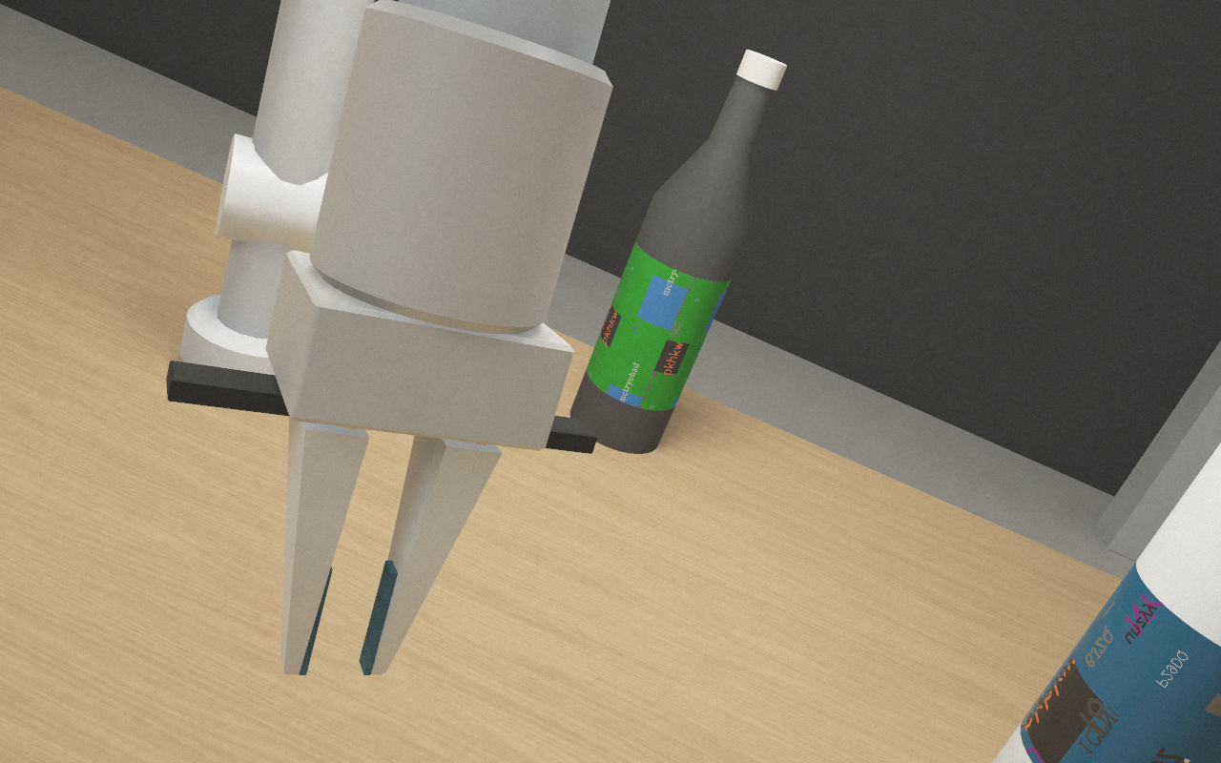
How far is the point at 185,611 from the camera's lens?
453mm

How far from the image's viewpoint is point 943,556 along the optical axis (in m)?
0.783

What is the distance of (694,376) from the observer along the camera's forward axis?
9.269 feet

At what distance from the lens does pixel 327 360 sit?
22.4 centimetres

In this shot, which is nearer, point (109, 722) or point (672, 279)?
point (109, 722)

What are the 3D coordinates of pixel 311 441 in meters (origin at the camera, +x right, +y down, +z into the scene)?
(-0.075, 0.015, 0.242)

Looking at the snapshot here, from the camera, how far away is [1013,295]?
10.076 ft

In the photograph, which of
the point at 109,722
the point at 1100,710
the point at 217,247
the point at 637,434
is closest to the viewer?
the point at 109,722

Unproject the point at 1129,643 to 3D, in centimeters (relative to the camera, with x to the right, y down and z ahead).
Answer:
(25.4, 12.8, 47.5)

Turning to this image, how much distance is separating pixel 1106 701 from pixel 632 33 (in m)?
2.923

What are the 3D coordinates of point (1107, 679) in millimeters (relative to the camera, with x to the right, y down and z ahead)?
(247, 148, 482)

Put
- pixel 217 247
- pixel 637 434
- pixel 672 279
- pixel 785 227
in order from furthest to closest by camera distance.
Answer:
pixel 785 227 → pixel 217 247 → pixel 637 434 → pixel 672 279

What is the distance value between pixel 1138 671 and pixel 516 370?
38.5cm

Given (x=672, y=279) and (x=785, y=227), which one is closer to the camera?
(x=672, y=279)

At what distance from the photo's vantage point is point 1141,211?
114.22 inches

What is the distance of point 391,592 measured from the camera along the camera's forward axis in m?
0.279

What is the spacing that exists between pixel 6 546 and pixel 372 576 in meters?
0.170

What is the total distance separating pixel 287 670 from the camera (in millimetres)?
273

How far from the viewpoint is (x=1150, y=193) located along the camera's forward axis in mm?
2879

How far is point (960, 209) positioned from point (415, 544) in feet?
9.985

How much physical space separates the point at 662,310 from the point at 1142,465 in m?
2.570

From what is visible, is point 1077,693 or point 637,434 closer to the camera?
point 1077,693

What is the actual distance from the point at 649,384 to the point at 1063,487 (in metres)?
2.782
